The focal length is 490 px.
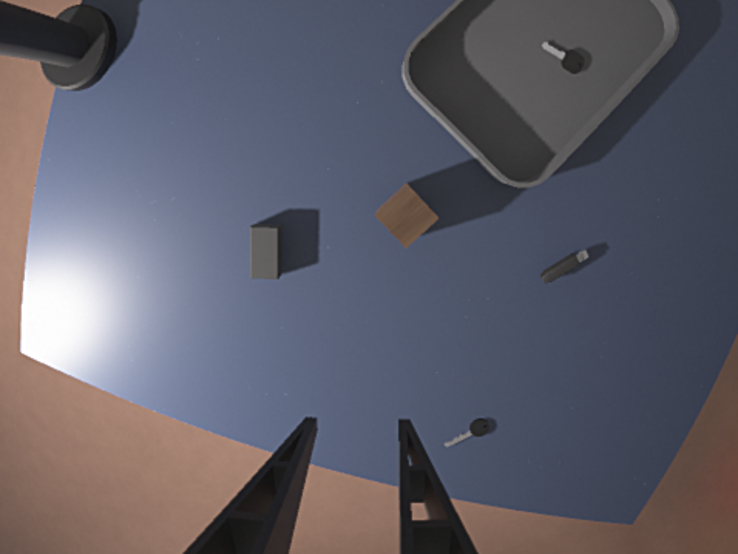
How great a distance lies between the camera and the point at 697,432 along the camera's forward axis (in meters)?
1.248

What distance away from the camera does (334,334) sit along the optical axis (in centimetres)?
47.6

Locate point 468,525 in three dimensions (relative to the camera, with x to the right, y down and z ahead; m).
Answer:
(0.295, 0.751, 1.330)

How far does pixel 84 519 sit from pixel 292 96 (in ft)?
5.549

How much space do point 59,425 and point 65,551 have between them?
65.2 centimetres

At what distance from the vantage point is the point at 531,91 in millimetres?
411

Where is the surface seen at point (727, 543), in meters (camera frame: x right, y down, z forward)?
(1.421, 1.083, 1.387)

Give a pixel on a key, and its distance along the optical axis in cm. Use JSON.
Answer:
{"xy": [474, 431], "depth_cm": 49.6}

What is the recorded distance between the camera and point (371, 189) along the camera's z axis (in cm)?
44.1

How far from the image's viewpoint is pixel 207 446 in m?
1.279

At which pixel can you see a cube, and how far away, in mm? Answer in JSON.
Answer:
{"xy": [406, 215], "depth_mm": 408}

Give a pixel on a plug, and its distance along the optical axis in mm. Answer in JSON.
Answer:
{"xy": [562, 266], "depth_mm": 441}

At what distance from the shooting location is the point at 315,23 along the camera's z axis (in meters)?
0.404

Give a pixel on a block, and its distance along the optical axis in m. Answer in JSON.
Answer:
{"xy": [266, 250], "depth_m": 0.438}

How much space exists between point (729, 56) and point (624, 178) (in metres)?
0.201

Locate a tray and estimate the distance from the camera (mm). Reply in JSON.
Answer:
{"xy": [511, 64], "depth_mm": 406}

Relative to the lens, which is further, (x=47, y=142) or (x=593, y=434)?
(x=593, y=434)

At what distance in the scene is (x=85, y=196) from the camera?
1.469 feet

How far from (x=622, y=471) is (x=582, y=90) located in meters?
0.443

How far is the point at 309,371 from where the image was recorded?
0.487 m
